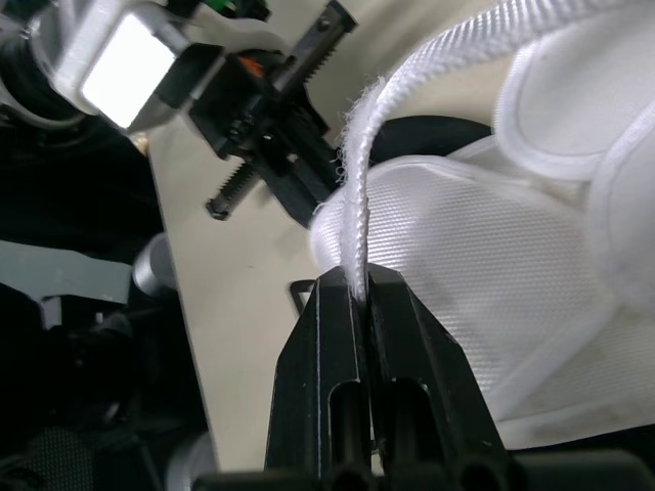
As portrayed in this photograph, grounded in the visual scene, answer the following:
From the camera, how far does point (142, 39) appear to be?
0.118m

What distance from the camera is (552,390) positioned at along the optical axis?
113 mm

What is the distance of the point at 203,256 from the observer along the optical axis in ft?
0.883

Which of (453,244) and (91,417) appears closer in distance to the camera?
(453,244)

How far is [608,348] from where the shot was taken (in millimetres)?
118

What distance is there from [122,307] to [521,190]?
427 mm

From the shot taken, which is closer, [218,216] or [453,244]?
[453,244]

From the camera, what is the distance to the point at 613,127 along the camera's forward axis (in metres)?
0.139

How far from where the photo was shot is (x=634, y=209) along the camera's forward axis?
12.5cm

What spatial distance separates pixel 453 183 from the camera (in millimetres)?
145

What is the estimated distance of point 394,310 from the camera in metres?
0.074

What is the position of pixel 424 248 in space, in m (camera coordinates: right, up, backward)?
(0.032, 0.000, -0.137)

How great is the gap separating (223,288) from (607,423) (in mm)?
202

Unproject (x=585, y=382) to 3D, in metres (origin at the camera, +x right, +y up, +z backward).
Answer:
(0.077, -0.040, -0.119)

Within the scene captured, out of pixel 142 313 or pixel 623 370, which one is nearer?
pixel 623 370

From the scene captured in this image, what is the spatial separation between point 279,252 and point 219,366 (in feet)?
0.257

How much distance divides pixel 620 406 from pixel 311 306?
0.103 metres

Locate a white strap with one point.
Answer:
[429,60]
